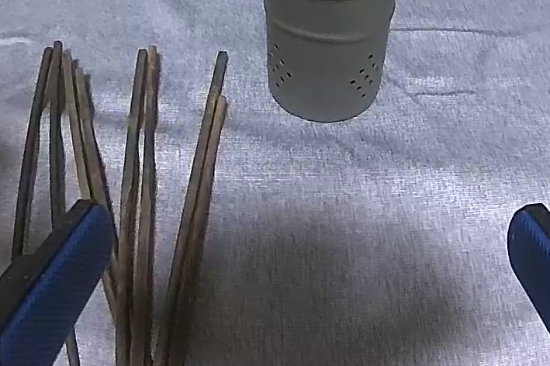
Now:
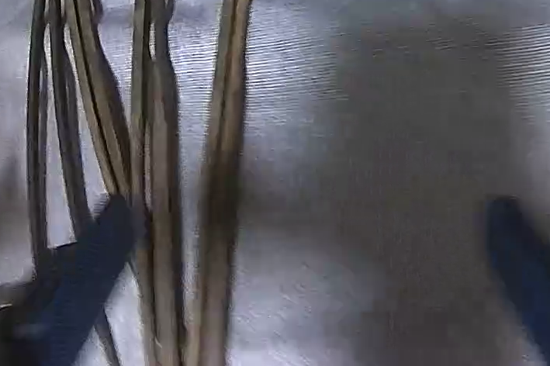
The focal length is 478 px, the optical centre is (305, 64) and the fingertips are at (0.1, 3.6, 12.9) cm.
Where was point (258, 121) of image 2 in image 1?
[219, 211]
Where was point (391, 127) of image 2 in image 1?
[314, 225]
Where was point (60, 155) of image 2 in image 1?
[50, 213]
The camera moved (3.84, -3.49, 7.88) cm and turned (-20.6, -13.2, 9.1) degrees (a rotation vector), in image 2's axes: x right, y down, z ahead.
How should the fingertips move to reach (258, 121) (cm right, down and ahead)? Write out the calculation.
In image 1: (219, 211)
Lens distortion: too large to triangulate
Depth by eye ≈ 18.9 cm
Right of the camera = (x - centre x) · depth / focal length = (258 - 305) · 18.9 / 478 = -1.9 cm
Down from the camera = (y - centre y) · depth / focal length = (121 - 64) · 18.9 / 478 = 2.3 cm
From the fingertips = (right, down, depth) - fingertips = (-1.9, 2.3, 18.9) - (0.1, 3.6, 12.9) = (-2.0, -1.3, 6.0) cm
Between the fingers? no
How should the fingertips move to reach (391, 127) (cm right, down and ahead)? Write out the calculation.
In image 1: (314, 225)
Lens distortion: too large to triangulate
Depth by eye ≈ 17.4 cm
Right of the camera = (x - centre x) · depth / focal length = (391 - 305) · 17.4 / 478 = 3.1 cm
Down from the camera = (y - centre y) · depth / focal length = (127 - 64) · 17.4 / 478 = 2.3 cm
From the fingertips = (right, down, depth) - fingertips = (3.1, 2.3, 17.4) - (0.1, 3.6, 12.9) = (3.0, -1.3, 4.5) cm
Between the fingers? no
